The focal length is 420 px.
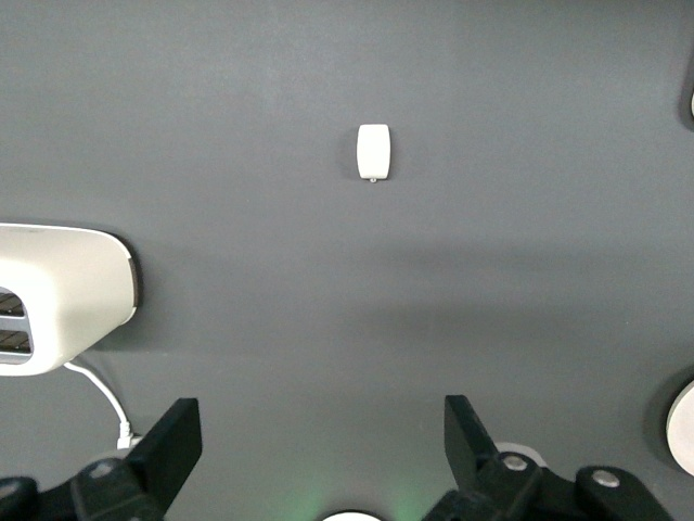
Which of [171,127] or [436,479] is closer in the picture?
[171,127]

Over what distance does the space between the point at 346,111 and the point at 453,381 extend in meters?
0.392

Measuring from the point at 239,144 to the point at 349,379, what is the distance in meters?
0.351

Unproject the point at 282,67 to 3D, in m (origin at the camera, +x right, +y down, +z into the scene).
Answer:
(-0.080, -0.233, 0.493)

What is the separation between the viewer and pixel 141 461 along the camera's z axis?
11.5 centimetres

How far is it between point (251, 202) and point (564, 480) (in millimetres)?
488

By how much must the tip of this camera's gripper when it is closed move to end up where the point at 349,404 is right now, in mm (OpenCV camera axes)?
(9, 141, 449)

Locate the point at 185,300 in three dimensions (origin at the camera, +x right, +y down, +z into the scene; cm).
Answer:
(-22.8, 4.8, 58.0)

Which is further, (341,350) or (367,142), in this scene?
(341,350)

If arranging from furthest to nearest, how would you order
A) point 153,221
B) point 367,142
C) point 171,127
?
point 153,221 → point 171,127 → point 367,142

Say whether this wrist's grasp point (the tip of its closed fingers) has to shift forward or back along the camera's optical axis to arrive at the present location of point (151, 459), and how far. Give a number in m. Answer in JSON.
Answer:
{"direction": "back", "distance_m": 0.049}

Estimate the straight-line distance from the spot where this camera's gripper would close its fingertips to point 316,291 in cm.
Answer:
40.6

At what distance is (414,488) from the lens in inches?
25.53

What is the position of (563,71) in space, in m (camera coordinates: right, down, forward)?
(0.245, -0.223, 0.479)

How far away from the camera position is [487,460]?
0.368 ft

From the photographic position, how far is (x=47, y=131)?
52.6 centimetres

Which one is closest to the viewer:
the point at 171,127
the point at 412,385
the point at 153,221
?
the point at 171,127

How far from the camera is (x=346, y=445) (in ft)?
2.077

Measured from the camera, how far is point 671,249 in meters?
0.529

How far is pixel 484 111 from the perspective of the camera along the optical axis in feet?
1.626

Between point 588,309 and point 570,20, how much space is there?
352mm

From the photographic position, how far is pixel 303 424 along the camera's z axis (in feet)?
2.056

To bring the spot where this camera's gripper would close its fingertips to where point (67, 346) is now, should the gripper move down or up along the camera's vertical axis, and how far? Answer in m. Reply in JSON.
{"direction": "down", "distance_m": 0.025}

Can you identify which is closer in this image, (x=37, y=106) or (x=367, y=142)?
(x=367, y=142)

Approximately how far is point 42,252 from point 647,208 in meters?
0.699

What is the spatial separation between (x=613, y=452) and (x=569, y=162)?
431 millimetres

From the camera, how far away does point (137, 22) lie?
1.599 feet
